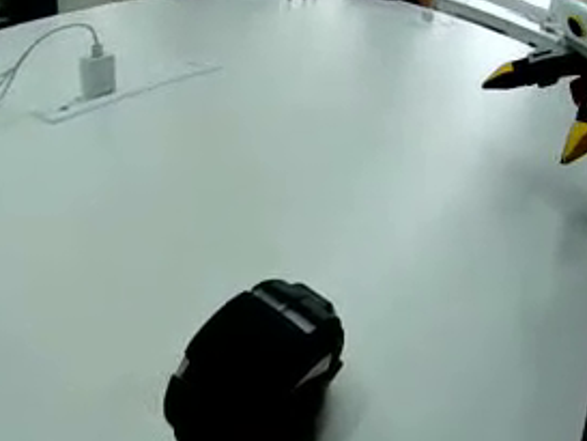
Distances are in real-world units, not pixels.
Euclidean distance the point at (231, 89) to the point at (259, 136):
15.0 cm
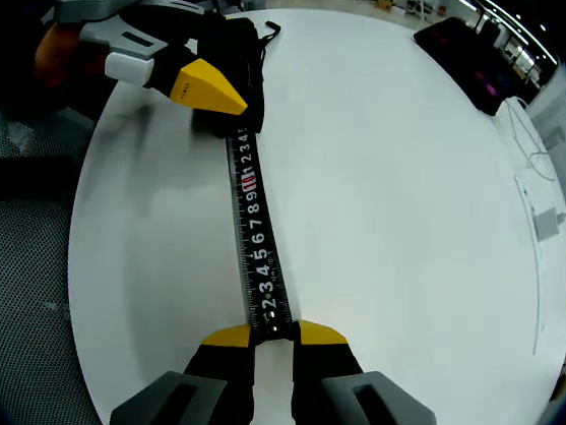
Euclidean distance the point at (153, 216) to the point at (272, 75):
18.3 cm
